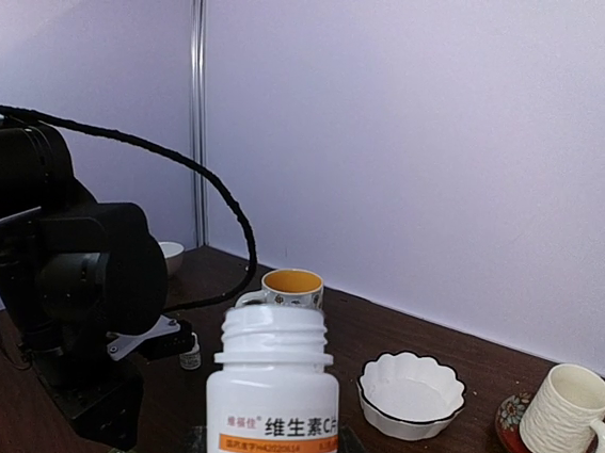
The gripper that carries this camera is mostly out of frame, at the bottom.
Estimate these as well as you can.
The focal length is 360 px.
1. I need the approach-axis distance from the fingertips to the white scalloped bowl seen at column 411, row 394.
Approx. 25 cm
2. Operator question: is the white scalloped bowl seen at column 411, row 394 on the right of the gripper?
Yes
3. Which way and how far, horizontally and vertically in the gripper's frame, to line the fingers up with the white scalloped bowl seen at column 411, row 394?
Right 18 cm; down 25 cm
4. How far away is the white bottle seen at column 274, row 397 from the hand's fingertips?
Approx. 3 cm
